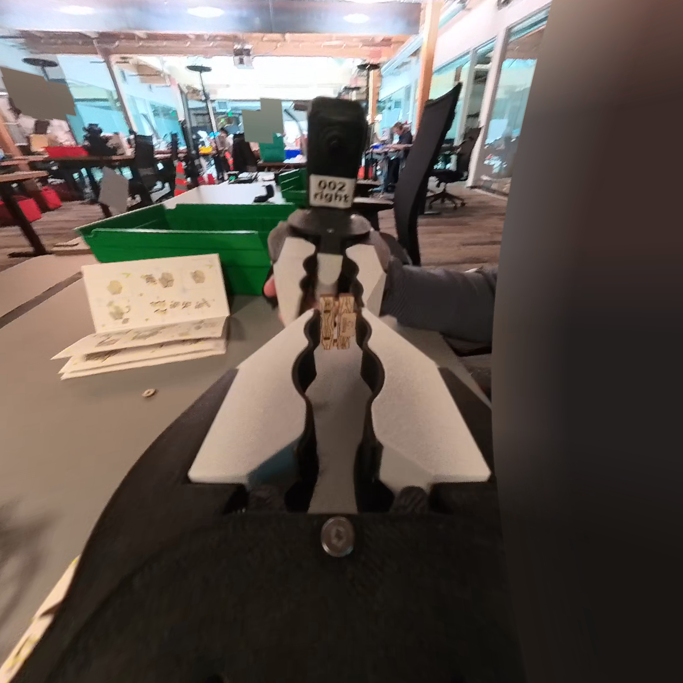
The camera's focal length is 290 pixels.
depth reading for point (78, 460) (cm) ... 22.4
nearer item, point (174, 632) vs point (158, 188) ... point (174, 632)
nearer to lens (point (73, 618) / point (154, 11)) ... point (73, 618)
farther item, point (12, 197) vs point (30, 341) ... point (12, 197)
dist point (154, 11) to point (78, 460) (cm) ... 666.6
